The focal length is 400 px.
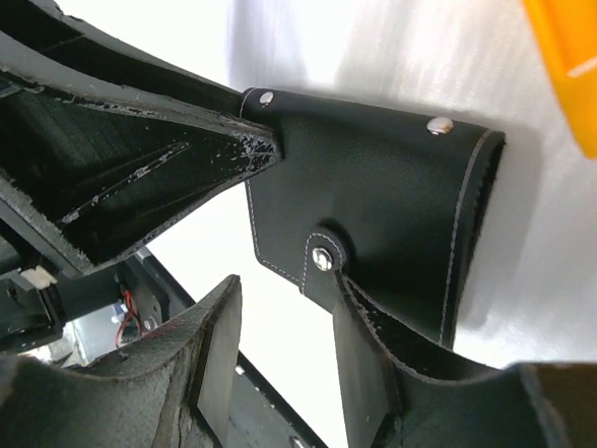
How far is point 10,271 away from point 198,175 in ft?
0.222

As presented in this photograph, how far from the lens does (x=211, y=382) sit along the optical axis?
0.293 ft

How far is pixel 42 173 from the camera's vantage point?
12.1cm

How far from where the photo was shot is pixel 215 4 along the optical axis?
17.9 cm

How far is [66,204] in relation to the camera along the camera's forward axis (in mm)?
126

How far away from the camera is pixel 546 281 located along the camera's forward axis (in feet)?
0.361

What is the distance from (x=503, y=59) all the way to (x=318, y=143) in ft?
0.199

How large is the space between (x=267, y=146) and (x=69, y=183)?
68 millimetres

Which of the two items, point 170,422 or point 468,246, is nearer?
point 170,422

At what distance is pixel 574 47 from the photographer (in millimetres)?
65

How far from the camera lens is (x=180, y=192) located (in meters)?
0.146

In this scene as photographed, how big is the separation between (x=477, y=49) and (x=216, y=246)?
0.184 m

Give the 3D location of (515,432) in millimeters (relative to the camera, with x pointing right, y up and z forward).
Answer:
(20, -19, 36)

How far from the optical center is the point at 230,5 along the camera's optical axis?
17.2cm

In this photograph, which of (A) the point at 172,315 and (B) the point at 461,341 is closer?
(B) the point at 461,341

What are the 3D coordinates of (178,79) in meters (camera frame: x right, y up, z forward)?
(-0.046, 0.055, 0.153)

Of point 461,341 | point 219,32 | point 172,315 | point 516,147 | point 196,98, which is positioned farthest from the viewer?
point 172,315

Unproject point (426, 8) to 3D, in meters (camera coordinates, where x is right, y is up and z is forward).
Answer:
(0.036, 0.061, 0.112)

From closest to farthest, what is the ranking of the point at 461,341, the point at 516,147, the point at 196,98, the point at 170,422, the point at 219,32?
the point at 170,422, the point at 516,147, the point at 461,341, the point at 196,98, the point at 219,32

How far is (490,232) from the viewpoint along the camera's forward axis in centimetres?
11.8

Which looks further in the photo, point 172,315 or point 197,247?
point 172,315

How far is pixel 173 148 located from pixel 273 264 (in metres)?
0.074

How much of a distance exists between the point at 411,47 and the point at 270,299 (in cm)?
14.7
